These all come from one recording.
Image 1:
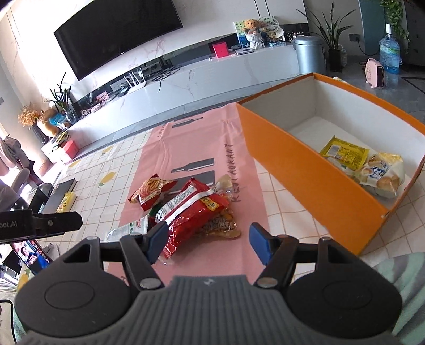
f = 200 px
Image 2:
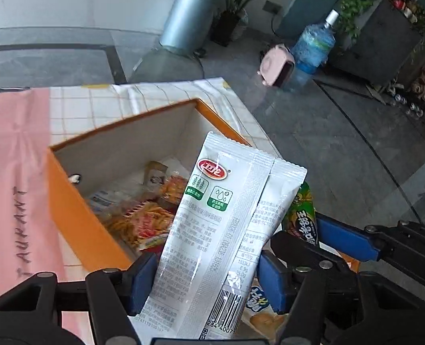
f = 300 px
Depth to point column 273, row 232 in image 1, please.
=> 0.267 metres
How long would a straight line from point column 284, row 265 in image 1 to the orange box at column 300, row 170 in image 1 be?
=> 0.203 metres
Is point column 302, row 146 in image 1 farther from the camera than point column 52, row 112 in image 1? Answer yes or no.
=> no
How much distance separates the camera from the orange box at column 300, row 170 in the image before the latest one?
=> 0.243 metres
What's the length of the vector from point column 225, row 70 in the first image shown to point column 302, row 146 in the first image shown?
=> 1.566 metres
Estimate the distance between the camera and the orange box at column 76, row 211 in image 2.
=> 0.230 metres
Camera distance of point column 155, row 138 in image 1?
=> 0.573 metres
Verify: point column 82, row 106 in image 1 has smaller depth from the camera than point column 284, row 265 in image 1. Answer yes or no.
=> no
